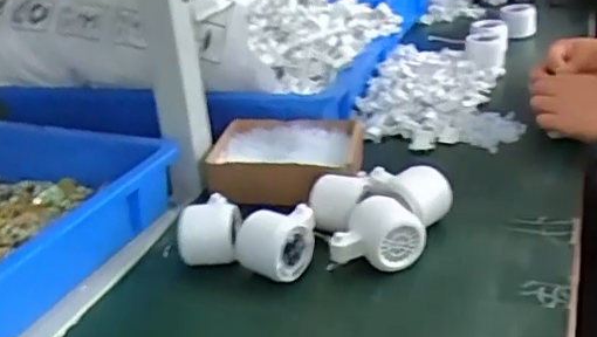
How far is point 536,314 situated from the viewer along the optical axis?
556 mm

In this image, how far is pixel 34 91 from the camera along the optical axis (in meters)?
1.008

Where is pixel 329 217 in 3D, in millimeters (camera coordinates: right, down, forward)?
(32, 50, 696)

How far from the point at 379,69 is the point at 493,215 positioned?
41.4 cm

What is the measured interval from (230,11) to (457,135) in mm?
343

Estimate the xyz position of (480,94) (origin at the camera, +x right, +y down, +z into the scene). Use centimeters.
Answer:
(27.6, -11.3, 102.4)

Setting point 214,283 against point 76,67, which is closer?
point 214,283

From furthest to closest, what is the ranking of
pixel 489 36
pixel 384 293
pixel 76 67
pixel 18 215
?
1. pixel 489 36
2. pixel 76 67
3. pixel 18 215
4. pixel 384 293

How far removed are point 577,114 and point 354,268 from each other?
38.8 cm

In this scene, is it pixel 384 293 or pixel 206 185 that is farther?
pixel 206 185

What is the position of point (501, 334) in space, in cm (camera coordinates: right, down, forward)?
(16.3, 13.3, 54.7)

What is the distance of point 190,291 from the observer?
24.54 inches

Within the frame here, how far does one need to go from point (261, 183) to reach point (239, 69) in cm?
19.5

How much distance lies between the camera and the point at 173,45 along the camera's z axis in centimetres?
75.7

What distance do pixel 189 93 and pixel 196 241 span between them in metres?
0.197

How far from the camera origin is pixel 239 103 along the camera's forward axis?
87.3 centimetres

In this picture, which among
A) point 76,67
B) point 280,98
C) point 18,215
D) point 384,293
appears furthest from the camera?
point 76,67

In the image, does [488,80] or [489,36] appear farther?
[489,36]

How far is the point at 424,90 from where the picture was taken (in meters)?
1.015

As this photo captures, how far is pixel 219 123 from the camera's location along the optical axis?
88.4cm

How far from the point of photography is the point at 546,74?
879mm

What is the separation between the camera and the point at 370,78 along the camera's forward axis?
1.045 meters

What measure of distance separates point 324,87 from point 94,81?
33.4 centimetres
